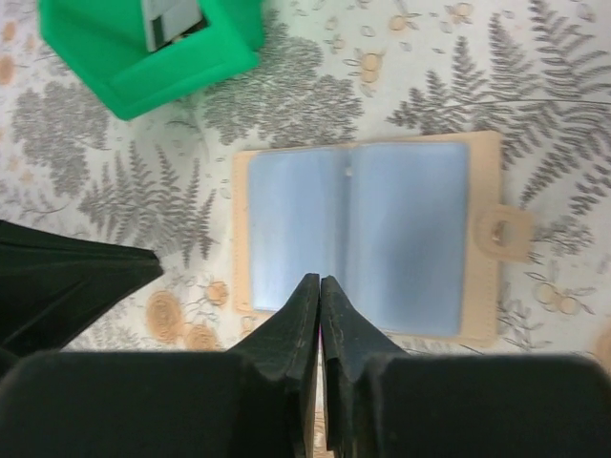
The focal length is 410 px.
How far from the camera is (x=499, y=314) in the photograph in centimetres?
19.4

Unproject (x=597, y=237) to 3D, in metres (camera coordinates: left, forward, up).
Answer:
(-0.128, 0.174, -0.004)

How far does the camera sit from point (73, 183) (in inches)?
14.59

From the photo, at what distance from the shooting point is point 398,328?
218mm

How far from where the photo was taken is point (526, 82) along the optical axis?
0.621ft

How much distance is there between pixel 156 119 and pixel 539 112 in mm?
259

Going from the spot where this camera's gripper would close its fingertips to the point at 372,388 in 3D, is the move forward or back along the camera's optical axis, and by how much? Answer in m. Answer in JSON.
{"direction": "back", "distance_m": 0.117}

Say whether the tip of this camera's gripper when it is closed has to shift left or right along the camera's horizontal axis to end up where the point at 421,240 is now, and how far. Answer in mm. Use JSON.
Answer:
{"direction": "right", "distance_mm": 55}

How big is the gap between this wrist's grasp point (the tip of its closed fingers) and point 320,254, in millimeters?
95

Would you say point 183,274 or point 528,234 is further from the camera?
point 183,274

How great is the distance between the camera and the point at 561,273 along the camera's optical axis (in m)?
0.181

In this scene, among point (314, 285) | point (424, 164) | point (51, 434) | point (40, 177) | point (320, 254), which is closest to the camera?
point (51, 434)

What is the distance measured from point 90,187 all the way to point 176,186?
0.341 feet

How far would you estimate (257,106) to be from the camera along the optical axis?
0.881 feet

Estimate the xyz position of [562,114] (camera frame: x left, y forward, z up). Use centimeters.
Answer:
(-11.7, 18.2, 5.2)

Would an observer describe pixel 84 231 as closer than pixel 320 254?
No

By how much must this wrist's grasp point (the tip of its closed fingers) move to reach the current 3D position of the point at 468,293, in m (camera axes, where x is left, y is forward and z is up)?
(-0.076, 0.052, -0.012)

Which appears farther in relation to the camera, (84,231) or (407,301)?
(84,231)

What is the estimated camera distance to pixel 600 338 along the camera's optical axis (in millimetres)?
173

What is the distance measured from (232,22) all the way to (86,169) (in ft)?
0.703

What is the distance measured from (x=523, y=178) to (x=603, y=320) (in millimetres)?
71

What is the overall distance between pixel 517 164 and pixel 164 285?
24.9 centimetres

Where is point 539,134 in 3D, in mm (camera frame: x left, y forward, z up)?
(-109, 186, 44)

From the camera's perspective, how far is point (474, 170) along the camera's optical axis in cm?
20.0

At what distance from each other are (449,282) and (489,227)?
0.034 metres

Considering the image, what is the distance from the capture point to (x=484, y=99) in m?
0.199

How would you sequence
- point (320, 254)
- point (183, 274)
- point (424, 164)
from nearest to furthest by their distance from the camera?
1. point (424, 164)
2. point (320, 254)
3. point (183, 274)
